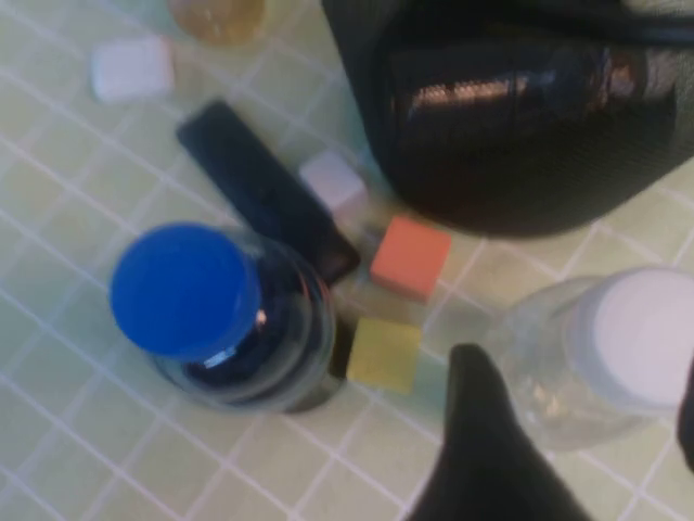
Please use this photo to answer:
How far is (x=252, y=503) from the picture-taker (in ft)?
1.255

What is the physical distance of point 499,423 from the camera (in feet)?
0.290

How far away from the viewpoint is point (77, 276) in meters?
0.430

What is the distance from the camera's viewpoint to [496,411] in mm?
92

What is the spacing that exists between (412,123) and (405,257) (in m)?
0.078

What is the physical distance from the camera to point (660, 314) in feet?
0.574

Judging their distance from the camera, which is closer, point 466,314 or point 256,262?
point 256,262

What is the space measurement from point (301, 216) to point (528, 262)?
0.140 m

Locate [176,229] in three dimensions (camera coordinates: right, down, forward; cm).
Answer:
(-5.0, -1.3, 19.5)

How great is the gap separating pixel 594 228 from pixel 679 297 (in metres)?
0.232

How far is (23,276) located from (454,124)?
293 millimetres

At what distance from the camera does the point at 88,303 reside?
1.393ft

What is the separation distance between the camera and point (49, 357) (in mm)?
419

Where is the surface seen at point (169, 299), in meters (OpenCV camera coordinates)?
(-0.051, 0.007, 0.192)

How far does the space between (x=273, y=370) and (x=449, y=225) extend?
199 mm

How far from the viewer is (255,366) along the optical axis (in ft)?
0.742

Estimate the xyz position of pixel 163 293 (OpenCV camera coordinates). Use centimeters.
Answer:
(-5.3, 0.6, 19.2)

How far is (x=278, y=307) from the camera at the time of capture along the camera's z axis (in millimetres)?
223

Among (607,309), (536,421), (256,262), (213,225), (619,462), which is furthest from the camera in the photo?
(213,225)

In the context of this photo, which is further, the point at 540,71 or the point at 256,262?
the point at 540,71

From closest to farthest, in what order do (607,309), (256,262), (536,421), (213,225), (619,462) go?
(607,309) < (256,262) < (536,421) < (619,462) < (213,225)

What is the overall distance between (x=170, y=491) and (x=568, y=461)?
0.751ft

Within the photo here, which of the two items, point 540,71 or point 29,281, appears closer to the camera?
point 540,71
